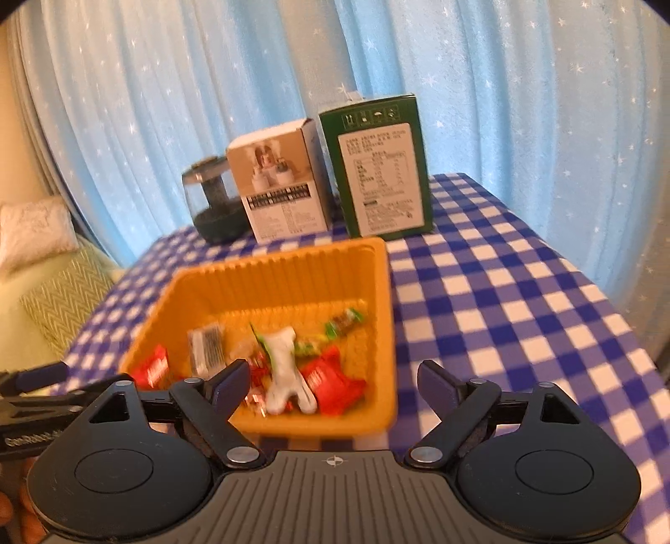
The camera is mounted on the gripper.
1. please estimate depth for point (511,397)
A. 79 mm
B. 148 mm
A
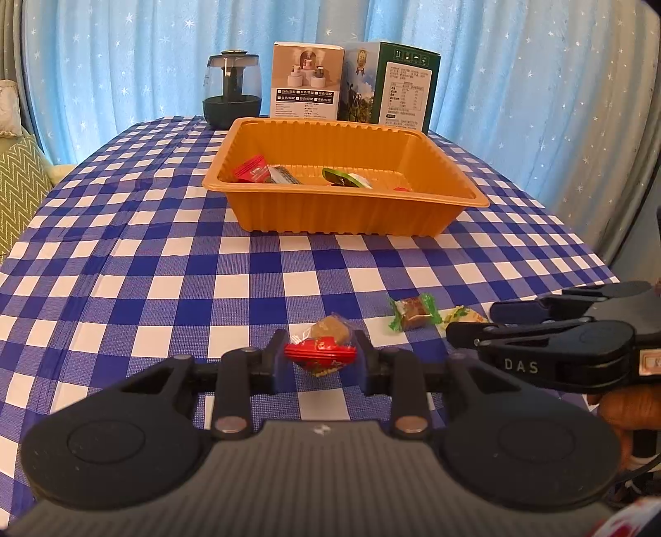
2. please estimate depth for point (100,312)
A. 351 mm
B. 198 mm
B
